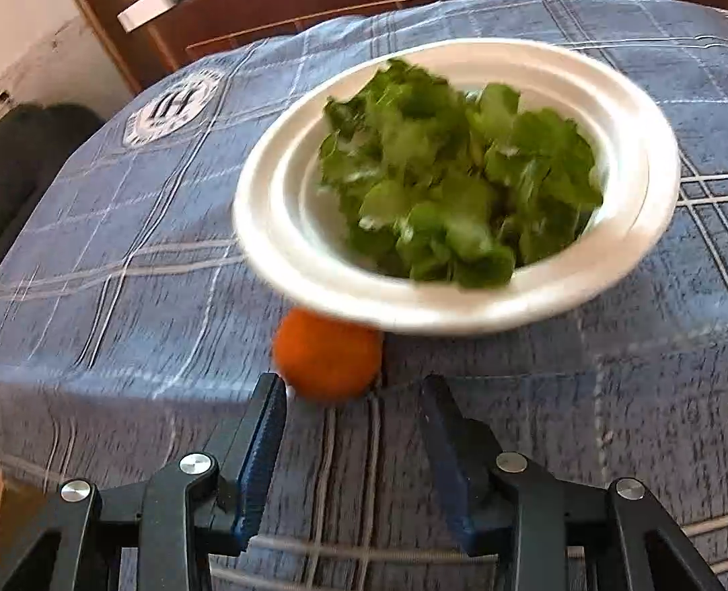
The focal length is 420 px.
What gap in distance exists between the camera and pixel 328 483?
0.12 metres

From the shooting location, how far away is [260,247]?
4.70 inches

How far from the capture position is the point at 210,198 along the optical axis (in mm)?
239

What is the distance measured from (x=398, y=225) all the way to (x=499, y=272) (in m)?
0.03

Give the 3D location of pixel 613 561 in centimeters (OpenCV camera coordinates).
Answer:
(4.5, 4.8, 5.3)

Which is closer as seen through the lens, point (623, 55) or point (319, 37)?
point (623, 55)

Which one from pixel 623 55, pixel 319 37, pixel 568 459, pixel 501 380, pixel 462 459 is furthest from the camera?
pixel 319 37

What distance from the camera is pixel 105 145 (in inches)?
14.52

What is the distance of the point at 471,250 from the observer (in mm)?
93

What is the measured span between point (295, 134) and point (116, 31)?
125.5 cm

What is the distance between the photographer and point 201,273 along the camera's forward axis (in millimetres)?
201

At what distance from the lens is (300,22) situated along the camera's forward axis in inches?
23.43

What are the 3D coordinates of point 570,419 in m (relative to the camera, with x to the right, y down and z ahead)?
(0.062, 0.038, 0.110)

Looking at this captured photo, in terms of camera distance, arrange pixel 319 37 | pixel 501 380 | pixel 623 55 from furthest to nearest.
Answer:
1. pixel 319 37
2. pixel 623 55
3. pixel 501 380

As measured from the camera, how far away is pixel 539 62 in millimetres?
137

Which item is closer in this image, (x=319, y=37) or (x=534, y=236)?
(x=534, y=236)

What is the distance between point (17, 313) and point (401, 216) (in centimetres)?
32.5

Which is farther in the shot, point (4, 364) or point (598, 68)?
point (4, 364)

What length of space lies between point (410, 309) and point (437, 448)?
3.5 cm

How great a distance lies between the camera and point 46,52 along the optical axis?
34.84 inches

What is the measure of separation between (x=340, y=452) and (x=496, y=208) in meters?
0.09

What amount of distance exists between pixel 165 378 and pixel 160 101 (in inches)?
13.81

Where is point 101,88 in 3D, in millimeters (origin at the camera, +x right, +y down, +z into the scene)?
(-887, -697, 1070)
